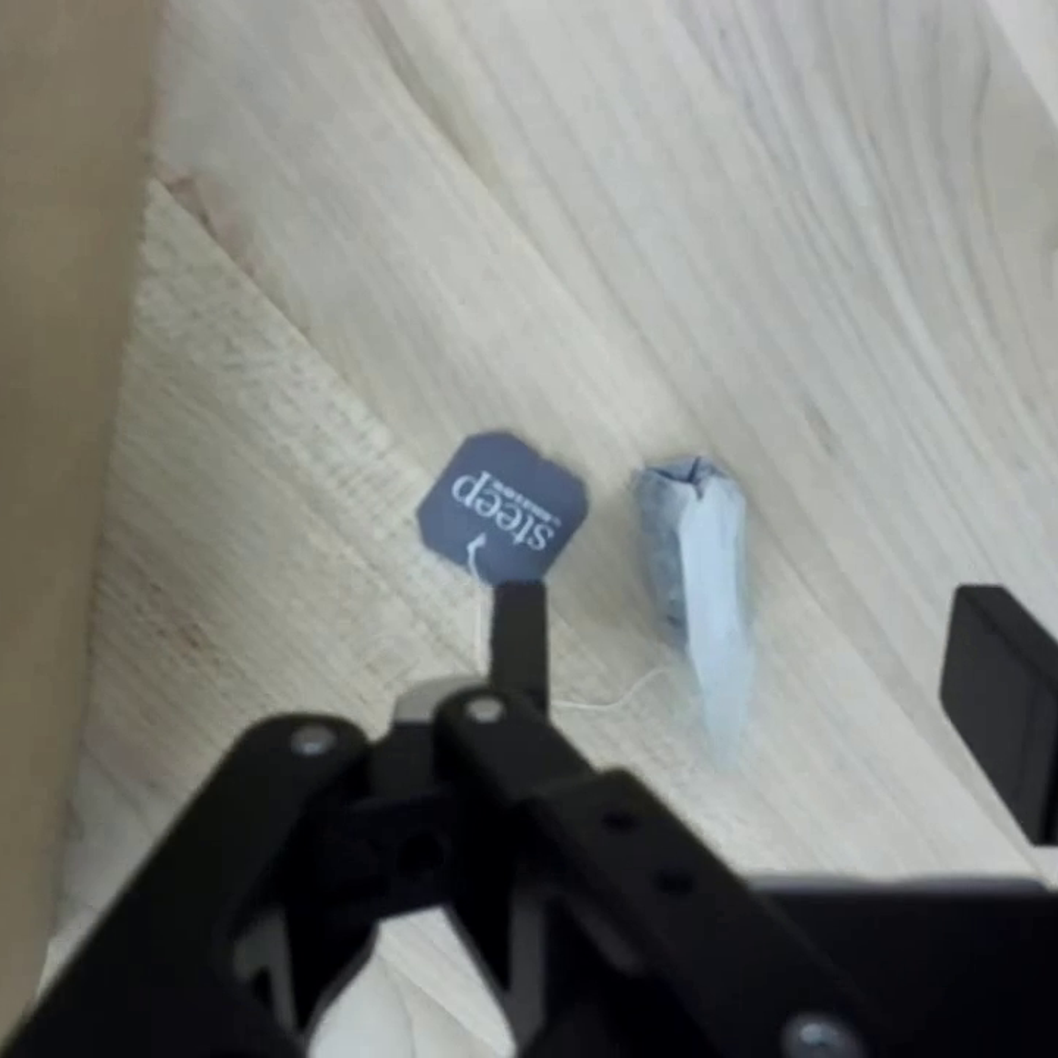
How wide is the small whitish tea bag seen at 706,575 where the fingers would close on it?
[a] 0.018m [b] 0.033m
[a] 0.018m
